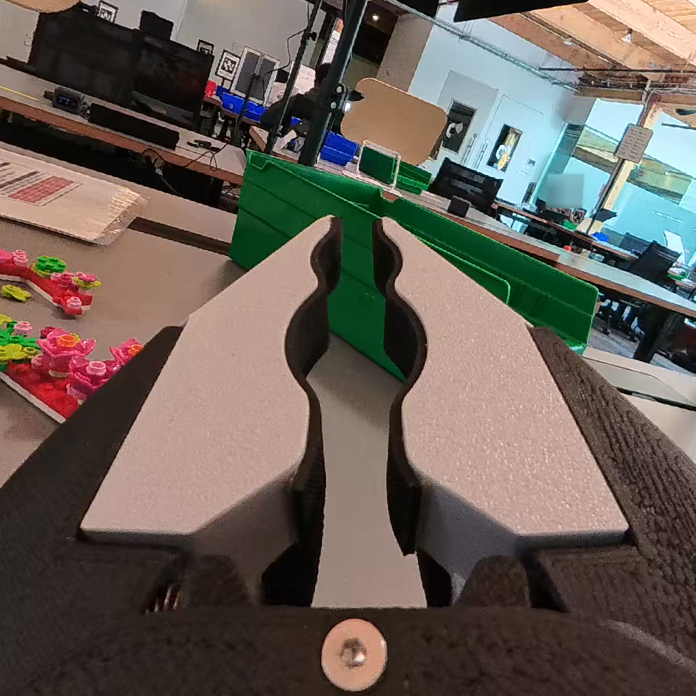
<question>Order the surface at (368, 538) and the surface at (511, 427) by distance to the camera: which is closest? Tell me briefly.</question>
<answer>That's the surface at (511, 427).</answer>
<question>How far off is the green bin @ (285, 219) from whoever took this picture? Tell me briefly.</question>
<answer>462 mm.</answer>
<question>What's the camera's distance to the surface at (204, 174)? Tell me briefly.</question>
<answer>Maybe 1730 mm.</answer>
<question>From this vantage point, how far off is the surface at (21, 315)? Tell me briefly.</question>
<answer>I'd say 301 mm.</answer>
<question>As seen in the photo, which lies farther from the camera: the surface at (537, 419) or the surface at (312, 325)? Tell me briefly.</question>
<answer>The surface at (312, 325) is the more distant one.</answer>
